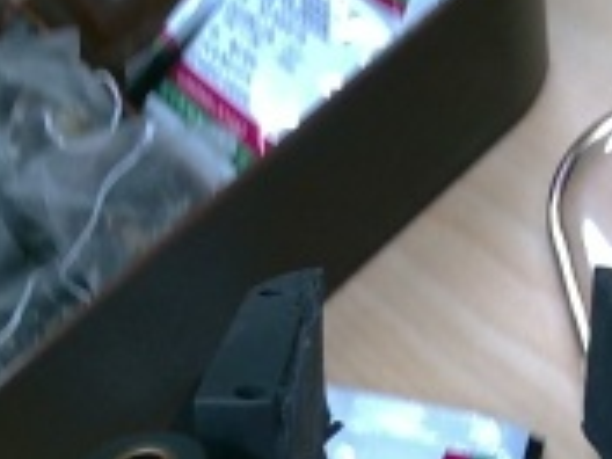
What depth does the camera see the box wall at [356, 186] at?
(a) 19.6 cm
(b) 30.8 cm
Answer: a
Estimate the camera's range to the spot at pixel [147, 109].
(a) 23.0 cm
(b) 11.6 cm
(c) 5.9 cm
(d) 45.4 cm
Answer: a
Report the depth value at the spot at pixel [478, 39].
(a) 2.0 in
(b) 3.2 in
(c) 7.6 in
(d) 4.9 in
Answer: c
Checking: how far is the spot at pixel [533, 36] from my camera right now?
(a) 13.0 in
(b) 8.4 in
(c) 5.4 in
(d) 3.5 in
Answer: b
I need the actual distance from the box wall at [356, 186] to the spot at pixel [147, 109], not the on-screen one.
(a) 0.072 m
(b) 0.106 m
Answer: a
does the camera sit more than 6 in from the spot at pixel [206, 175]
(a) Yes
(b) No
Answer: a
